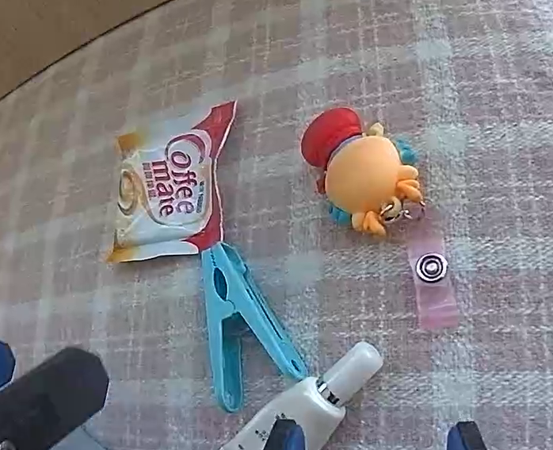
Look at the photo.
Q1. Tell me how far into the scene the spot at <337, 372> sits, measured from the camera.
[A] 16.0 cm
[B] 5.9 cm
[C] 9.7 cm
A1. A

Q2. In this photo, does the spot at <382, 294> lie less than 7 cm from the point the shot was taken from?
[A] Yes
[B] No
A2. B

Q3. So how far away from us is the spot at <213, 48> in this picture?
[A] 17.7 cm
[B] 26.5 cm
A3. B

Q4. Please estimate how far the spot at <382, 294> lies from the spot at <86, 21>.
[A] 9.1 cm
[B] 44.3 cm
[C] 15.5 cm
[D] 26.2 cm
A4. D

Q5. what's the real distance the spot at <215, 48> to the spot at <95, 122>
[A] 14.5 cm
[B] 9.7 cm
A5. B

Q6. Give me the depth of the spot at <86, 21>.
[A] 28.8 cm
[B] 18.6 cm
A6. A

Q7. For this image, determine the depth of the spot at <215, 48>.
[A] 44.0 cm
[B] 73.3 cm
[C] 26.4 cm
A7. C

